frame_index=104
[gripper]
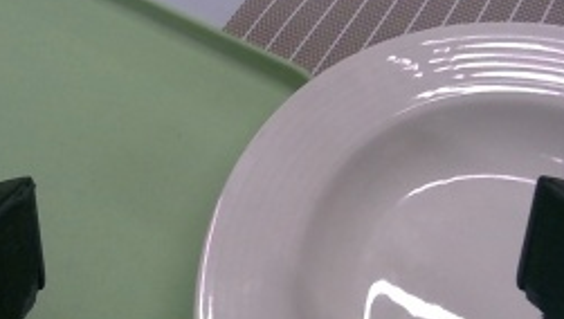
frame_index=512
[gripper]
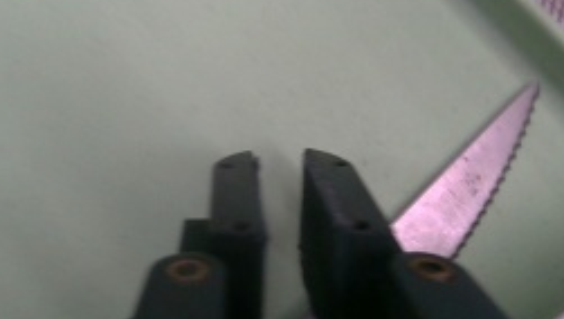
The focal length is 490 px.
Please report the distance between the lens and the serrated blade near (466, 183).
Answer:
Roughly 12.3 centimetres from the viewpoint.
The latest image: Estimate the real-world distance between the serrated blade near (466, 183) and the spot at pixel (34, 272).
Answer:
I'd say 11.2 centimetres.
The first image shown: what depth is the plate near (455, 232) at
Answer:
18.6 centimetres or so.
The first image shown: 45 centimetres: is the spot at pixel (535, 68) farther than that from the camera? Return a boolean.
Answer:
false
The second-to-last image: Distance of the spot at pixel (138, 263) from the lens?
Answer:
I'd estimate 18.8 centimetres.
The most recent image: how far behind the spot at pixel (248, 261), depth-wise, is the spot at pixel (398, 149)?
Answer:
Close to 5.1 centimetres.
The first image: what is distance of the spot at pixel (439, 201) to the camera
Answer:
Roughly 19.1 centimetres from the viewpoint.
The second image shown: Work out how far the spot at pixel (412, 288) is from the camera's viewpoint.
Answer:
It's roughly 6.8 centimetres from the lens.
